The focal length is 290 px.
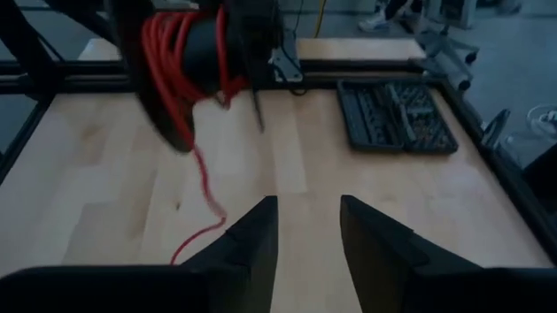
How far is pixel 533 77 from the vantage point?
206.3 cm

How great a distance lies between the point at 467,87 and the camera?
1.889 m

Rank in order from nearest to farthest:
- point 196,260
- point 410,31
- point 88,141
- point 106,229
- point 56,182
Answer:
point 196,260 < point 106,229 < point 56,182 < point 88,141 < point 410,31

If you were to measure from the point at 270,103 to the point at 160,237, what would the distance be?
0.286 meters

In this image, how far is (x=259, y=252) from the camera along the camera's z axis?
6.5 centimetres

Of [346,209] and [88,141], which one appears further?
[88,141]

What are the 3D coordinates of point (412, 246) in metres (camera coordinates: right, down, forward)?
(0.031, 0.021, 0.066)

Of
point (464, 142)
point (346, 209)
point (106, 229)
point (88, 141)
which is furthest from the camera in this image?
point (464, 142)

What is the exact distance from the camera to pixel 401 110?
488 mm

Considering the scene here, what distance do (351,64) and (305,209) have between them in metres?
0.337

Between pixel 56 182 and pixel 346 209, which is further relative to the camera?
pixel 56 182

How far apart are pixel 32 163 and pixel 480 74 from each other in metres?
2.522

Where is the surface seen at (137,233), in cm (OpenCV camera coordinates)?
(-17.5, 9.6, 35.7)

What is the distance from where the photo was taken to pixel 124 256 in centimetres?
33.9

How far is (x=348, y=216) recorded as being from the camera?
93 mm

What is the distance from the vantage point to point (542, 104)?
1.863 m

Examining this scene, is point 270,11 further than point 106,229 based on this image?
Yes

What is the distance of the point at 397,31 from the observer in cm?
231.2

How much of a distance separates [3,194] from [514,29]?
3463 millimetres

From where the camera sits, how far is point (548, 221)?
0.378m

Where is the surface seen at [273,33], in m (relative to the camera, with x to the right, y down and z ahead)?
(-0.008, -0.194, 0.452)

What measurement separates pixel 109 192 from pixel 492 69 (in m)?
2.599

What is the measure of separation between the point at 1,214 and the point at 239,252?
45.7 centimetres
